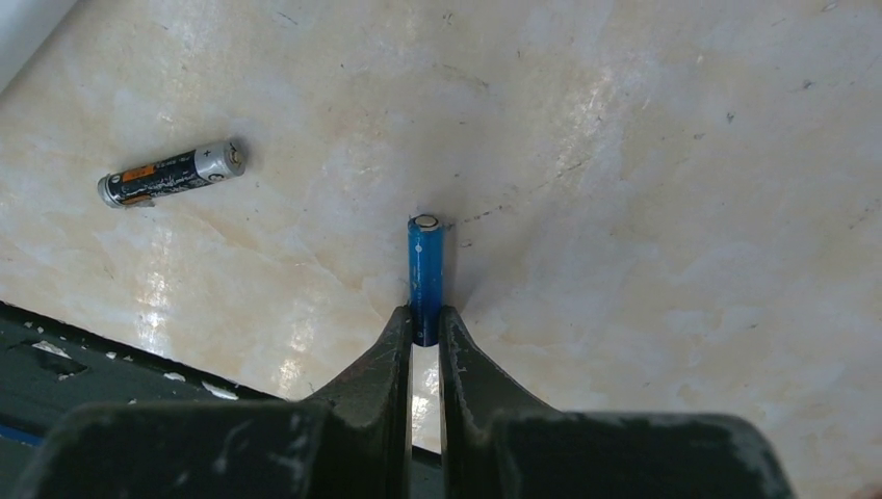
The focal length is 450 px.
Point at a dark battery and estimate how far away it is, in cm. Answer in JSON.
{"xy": [172, 174], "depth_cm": 12.3}
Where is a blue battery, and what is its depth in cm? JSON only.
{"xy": [425, 266], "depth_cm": 13.2}
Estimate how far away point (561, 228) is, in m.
0.13
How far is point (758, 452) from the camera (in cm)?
3.3
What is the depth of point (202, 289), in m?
0.15
